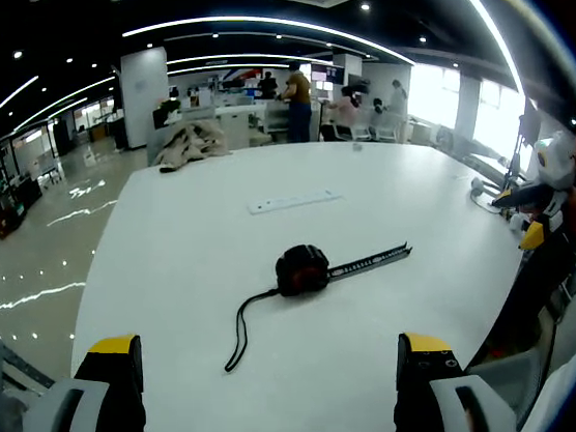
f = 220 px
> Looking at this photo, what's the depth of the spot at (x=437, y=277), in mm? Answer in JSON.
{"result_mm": 400}
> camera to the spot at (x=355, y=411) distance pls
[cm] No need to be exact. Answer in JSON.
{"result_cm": 19}
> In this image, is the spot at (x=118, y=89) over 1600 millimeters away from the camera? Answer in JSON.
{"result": true}
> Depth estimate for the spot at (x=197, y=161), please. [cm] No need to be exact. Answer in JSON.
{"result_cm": 94}
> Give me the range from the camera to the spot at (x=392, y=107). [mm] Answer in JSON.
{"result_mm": 3482}
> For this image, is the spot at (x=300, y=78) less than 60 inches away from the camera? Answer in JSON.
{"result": false}
